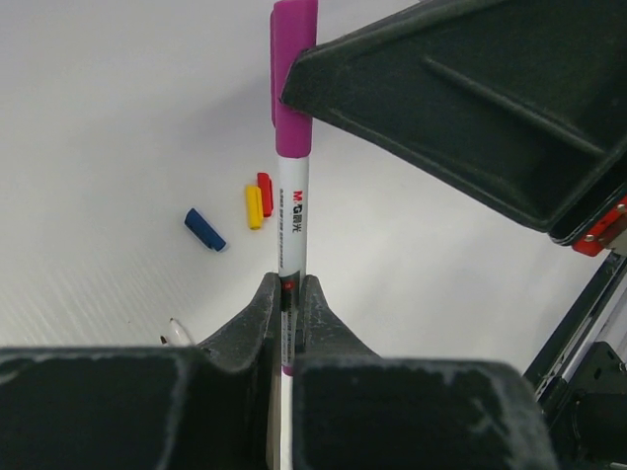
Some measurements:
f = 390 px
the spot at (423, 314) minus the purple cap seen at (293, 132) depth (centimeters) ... 27.4
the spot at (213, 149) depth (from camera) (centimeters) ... 36.3
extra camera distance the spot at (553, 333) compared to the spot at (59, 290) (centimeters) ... 16.1
